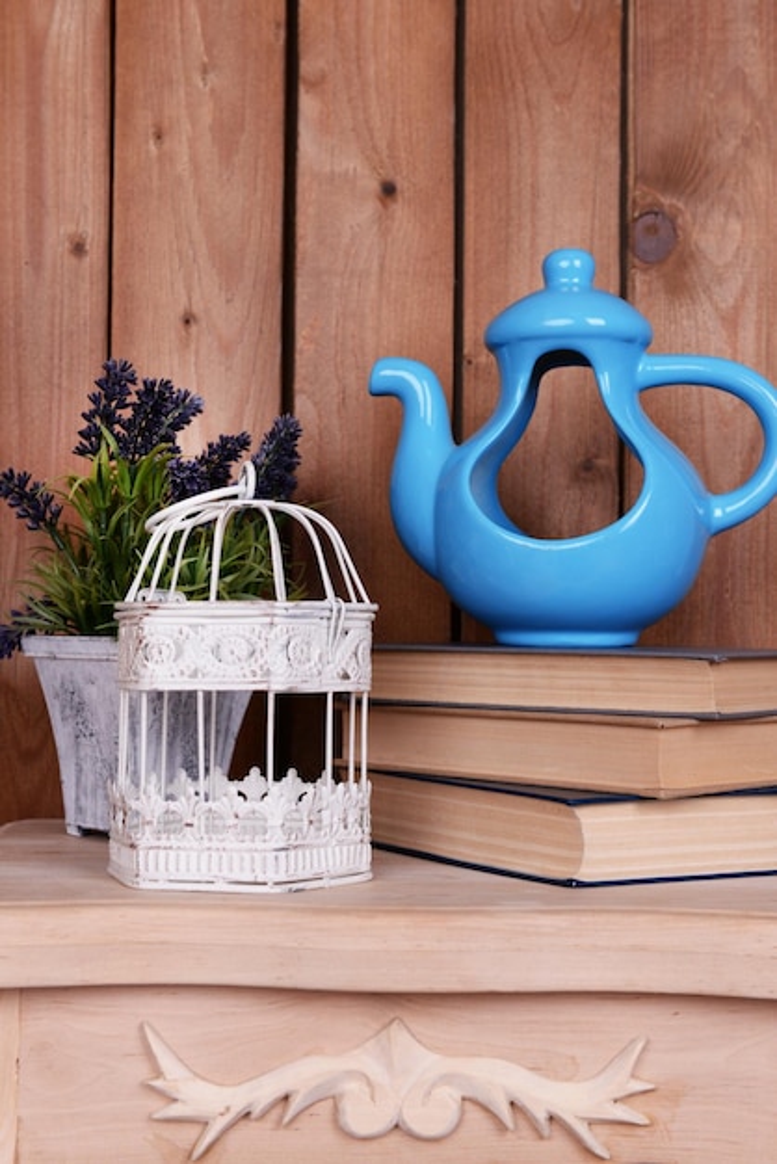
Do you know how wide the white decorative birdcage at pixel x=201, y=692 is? 0.122 metres, roughly.
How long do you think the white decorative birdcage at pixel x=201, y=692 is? Roughly 0.210 metres at its longest.
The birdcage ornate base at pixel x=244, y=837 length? Around 0.126 metres, longest side.
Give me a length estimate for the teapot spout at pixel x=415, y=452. Approximately 0.124 metres.
